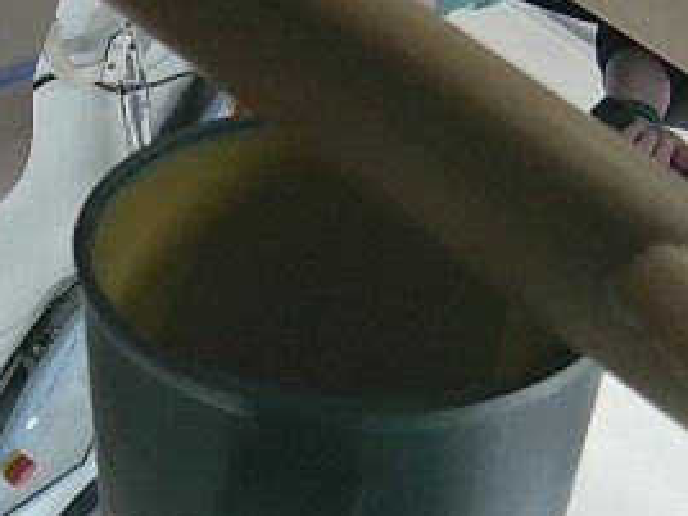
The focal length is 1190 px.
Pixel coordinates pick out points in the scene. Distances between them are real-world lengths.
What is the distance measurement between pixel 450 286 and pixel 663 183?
4.0 cm

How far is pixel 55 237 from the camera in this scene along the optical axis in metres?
0.90

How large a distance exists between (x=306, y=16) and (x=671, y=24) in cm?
88.1

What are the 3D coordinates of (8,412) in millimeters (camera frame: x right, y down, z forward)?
(-285, 132, 1000)

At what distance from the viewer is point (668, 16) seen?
38.53 inches

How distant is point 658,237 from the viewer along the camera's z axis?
14.5 centimetres

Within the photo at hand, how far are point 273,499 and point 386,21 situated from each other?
6.2cm

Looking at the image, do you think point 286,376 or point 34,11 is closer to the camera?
point 286,376

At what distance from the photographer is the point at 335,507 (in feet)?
0.48

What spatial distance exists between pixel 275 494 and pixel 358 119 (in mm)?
48

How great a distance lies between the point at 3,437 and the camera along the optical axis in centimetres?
100.2

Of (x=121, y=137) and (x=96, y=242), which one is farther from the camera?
(x=121, y=137)

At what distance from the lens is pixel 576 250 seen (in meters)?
0.15

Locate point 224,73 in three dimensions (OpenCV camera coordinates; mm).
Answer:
(-16, -25, 162)

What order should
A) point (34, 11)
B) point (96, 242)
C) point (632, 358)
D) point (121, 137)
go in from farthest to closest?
point (121, 137) → point (34, 11) → point (96, 242) → point (632, 358)

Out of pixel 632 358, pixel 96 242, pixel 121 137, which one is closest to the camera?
pixel 632 358

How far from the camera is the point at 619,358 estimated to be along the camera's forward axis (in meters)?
0.15

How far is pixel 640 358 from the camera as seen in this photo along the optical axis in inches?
5.74

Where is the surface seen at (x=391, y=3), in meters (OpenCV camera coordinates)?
(0.006, -0.033, 0.156)

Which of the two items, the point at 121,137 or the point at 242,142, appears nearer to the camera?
the point at 242,142

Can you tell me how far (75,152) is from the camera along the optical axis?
2.747 ft

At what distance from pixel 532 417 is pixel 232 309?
0.192 feet
